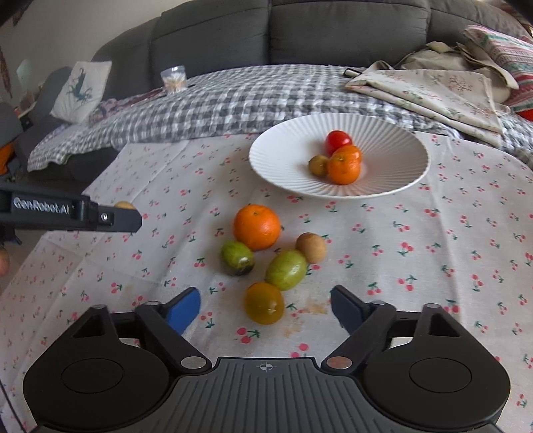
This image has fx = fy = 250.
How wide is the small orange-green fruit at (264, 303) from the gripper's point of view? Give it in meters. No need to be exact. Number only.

0.03

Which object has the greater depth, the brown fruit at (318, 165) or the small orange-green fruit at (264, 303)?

brown fruit

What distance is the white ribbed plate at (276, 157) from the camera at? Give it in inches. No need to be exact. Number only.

12

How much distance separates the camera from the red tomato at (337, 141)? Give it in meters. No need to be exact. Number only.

0.30

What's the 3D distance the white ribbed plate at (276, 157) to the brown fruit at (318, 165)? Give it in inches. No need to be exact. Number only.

2

